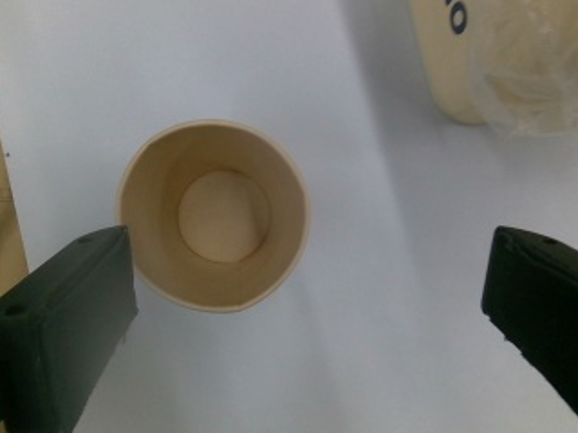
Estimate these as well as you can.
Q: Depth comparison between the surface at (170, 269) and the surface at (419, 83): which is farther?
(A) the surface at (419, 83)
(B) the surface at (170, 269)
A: A
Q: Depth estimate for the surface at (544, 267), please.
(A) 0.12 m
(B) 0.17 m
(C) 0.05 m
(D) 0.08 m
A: D
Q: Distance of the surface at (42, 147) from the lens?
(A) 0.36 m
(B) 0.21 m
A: B
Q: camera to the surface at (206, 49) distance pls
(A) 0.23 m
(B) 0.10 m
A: A
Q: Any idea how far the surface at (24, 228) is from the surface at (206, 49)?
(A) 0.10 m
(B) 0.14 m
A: B
